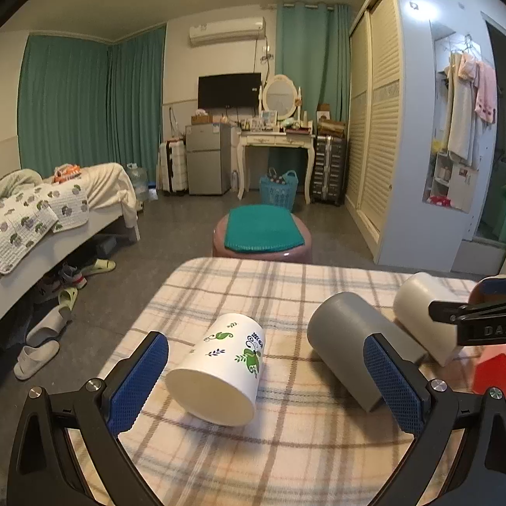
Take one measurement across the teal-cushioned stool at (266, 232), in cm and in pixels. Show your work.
Physical size ≈ 25.2 cm
Edges: (214, 228), (310, 236)
Apparent size = √((310 − 214)² + (236 − 228)²) = 96 px
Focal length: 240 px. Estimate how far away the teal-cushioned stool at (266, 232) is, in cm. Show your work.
Depth = focal length × physical size / apparent size = 240 × 25.2 / 96 = 63.0 cm
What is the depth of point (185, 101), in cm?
230.3
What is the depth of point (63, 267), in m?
1.026
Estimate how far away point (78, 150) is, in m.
2.080
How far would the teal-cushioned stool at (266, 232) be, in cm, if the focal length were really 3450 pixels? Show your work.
Depth = focal length × physical size / apparent size = 3450 × 25.2 / 96 = 905.6 cm
